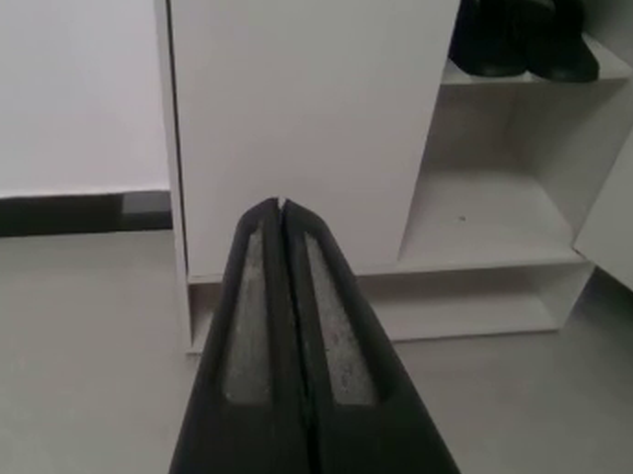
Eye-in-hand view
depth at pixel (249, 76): 540 mm
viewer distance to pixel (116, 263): 910 mm
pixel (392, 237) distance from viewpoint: 728 mm
